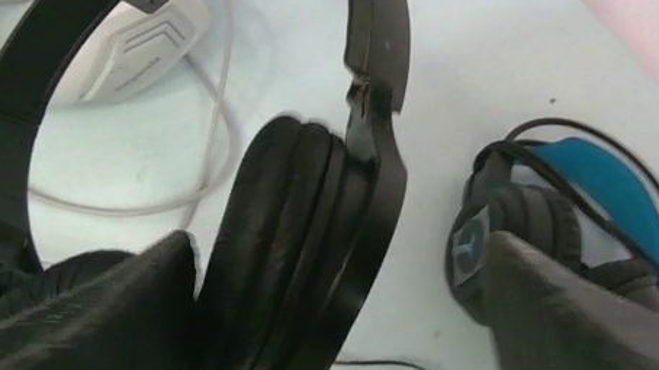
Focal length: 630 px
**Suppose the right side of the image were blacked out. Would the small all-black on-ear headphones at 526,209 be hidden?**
Yes.

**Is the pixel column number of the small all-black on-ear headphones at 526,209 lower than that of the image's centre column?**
No.

